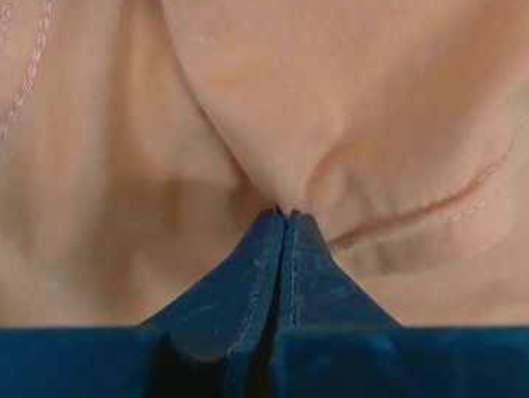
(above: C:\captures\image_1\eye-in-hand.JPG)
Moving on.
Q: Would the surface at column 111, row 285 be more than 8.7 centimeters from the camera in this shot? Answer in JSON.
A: {"answer": true}
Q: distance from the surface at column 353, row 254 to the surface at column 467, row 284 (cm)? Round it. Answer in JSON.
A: {"answer_cm": 4}
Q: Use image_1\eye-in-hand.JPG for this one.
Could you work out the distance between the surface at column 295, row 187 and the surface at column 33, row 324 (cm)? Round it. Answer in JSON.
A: {"answer_cm": 7}
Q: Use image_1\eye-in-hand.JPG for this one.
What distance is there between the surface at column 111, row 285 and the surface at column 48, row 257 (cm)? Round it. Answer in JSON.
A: {"answer_cm": 2}
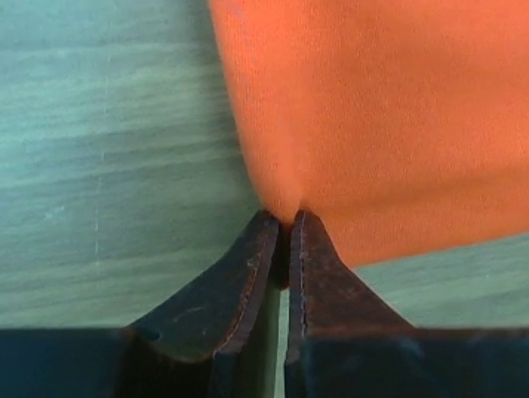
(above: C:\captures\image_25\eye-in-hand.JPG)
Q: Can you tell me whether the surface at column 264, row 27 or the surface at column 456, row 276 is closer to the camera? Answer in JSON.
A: {"answer": "surface at column 264, row 27"}
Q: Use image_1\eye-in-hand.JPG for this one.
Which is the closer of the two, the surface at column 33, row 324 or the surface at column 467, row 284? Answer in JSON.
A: {"answer": "surface at column 33, row 324"}
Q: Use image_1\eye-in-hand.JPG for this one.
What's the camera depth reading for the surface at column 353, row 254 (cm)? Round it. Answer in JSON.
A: {"answer_cm": 15}
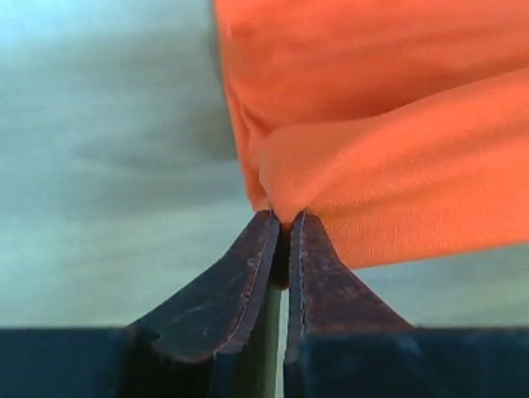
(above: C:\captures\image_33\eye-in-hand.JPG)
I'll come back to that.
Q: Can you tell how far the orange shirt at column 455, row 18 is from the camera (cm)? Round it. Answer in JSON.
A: {"answer_cm": 26}
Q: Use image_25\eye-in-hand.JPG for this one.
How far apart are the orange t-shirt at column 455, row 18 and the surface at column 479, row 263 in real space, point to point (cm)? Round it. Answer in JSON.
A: {"answer_cm": 8}
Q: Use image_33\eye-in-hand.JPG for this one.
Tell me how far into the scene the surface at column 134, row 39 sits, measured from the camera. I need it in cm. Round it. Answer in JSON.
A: {"answer_cm": 25}
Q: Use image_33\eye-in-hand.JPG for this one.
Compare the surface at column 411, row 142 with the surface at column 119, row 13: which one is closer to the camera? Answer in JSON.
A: {"answer": "surface at column 411, row 142"}
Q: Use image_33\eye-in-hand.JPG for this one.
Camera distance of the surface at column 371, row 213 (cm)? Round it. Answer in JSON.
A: {"answer_cm": 15}
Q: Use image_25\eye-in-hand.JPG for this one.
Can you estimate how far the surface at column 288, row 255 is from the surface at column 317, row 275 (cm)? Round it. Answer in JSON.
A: {"answer_cm": 4}
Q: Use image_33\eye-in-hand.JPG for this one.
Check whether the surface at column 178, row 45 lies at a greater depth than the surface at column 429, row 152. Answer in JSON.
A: {"answer": true}
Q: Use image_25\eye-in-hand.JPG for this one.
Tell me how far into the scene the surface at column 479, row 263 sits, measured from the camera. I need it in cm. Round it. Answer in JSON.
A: {"answer_cm": 17}
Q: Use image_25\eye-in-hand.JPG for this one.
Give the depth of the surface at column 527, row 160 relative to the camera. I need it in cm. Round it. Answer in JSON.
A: {"answer_cm": 14}
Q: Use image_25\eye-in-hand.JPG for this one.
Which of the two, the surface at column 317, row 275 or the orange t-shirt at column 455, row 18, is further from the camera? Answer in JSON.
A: {"answer": "orange t-shirt at column 455, row 18"}
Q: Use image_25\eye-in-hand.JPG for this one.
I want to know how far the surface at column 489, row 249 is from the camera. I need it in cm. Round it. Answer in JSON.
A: {"answer_cm": 17}
